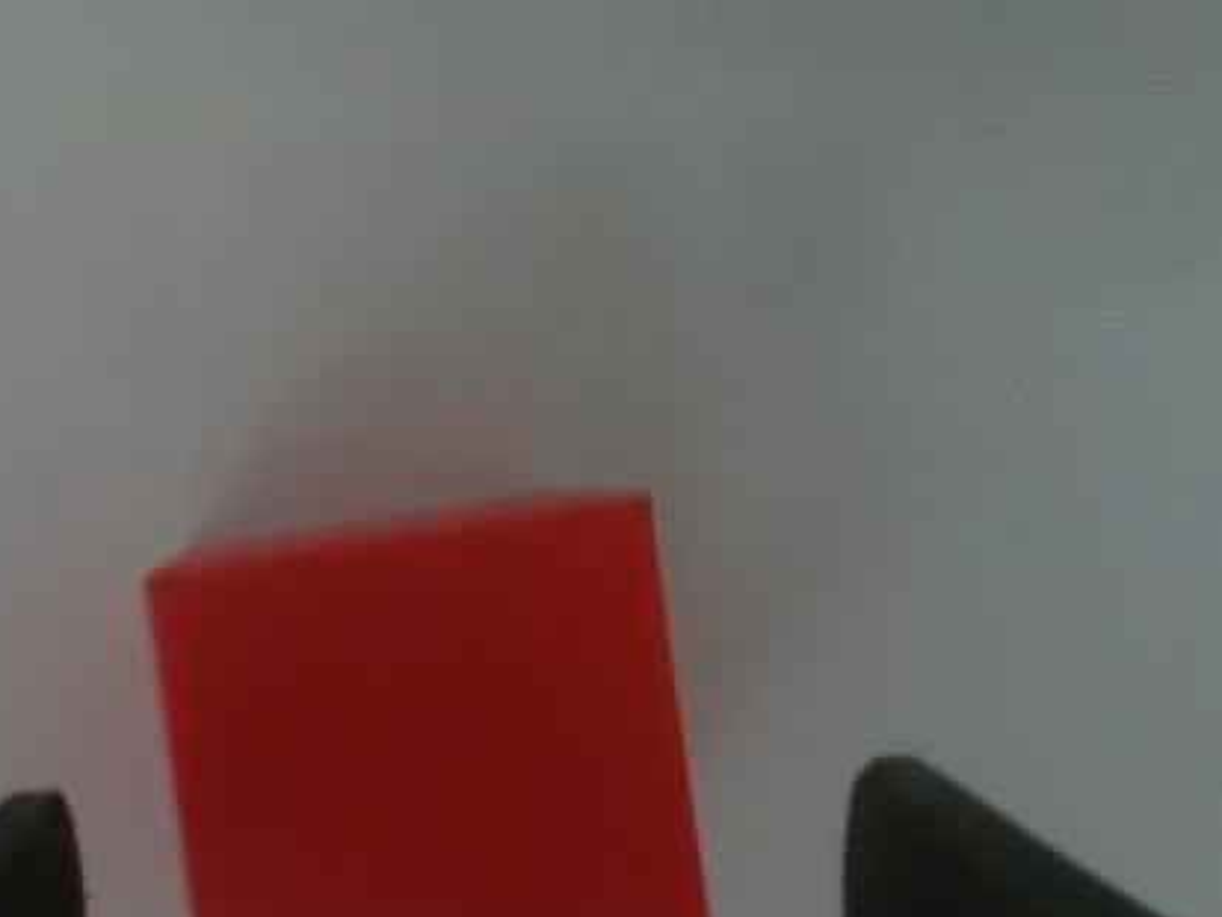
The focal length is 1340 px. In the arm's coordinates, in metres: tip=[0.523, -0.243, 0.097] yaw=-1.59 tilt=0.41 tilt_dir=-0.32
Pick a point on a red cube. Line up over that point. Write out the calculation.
Red cube: pixel (436, 773)
Going straight down, the gripper lands at: (461, 814)
Error right in the picture ≈ -0.003 m
Error up in the picture ≈ 0.005 m
Picture right, in the arm's axes = (cos(yaw), sin(yaw)) = (cos(-1.59), sin(-1.59)) = (-0.019, -1.000)
Picture up, in the arm's axes = (-sin(yaw), cos(yaw)) = (1.000, -0.019)
Move = error right · picture right + error up · picture up = -0.003 · (-0.019, -1.000) + 0.005 · (1.000, -0.019) = (0.005, 0.003) m
Goal = tip + move = (0.523, -0.243) + (0.005, 0.003) = (0.528, -0.240) m
Length of the move = √(0.005² + 0.003²) = 0.006 m
Lined up to begin with (within 0.02 m)? 0.006 < 0.02, so yes
